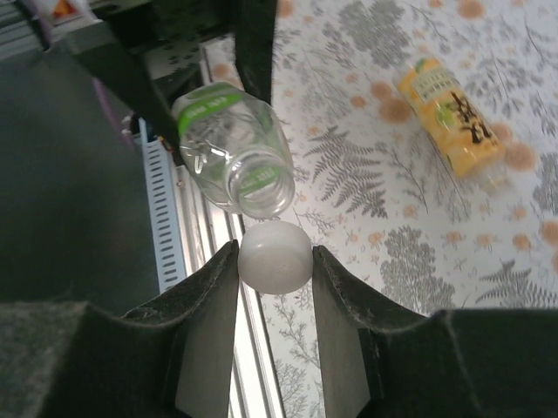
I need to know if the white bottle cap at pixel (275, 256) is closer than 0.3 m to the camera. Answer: yes
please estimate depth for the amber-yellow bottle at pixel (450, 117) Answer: Maybe 0.420 m.
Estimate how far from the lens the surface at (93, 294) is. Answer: Its depth is about 0.483 m.
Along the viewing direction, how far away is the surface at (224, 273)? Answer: 0.109 m from the camera.
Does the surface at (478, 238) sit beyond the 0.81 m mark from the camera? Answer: no
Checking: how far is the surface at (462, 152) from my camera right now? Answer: The surface at (462, 152) sits about 0.411 m away.
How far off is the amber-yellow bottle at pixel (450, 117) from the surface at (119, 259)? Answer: Somewhere around 0.487 m.
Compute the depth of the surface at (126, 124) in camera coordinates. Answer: It's about 0.564 m away.
